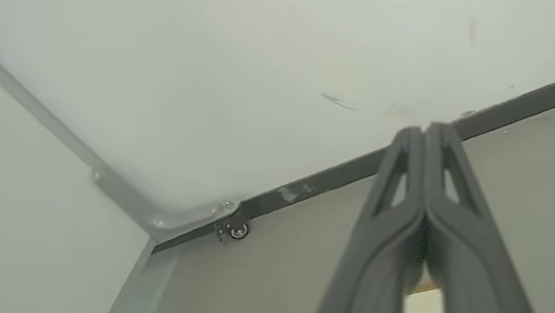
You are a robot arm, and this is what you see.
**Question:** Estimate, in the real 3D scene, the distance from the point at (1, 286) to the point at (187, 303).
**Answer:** Estimated: 31.4 cm.

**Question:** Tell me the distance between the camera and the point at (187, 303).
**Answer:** 107.2 cm.

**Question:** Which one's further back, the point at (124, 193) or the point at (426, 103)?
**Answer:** Looks like the point at (124, 193).

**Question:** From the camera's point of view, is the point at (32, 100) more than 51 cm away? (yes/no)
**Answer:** yes

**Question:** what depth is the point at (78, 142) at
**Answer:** Somewhere near 114.7 cm.

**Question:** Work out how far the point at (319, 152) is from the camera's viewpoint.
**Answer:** Around 101.9 cm.

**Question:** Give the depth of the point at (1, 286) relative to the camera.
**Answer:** I'd say 90.9 cm.

